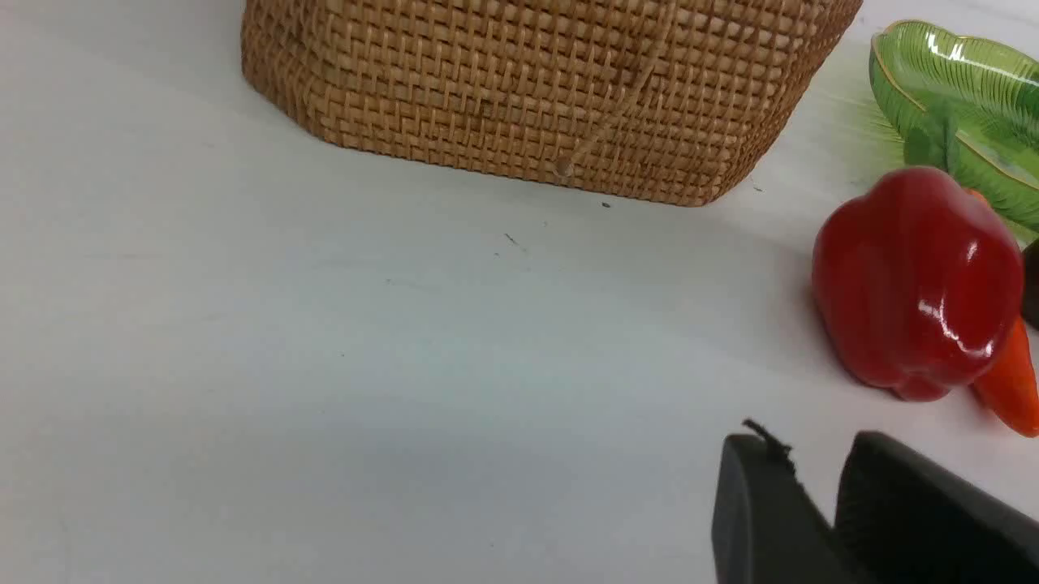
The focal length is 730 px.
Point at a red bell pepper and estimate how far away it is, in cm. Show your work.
Position in the image: (918, 280)
Endpoints: (854, 198), (980, 376)
Apparent size = √((980 − 854)² + (376 − 198)²) = 218 px
True size ≈ 9.0 cm
Distance = focal length × true size / apparent size = 730 × 9.0 / 218 = 30.1 cm
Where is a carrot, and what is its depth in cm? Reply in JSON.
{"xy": [1010, 380], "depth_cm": 31.2}
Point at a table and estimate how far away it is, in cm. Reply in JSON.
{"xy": [325, 365], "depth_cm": 23.8}
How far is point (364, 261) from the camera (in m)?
0.278
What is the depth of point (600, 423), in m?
0.261
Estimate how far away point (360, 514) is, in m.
0.207
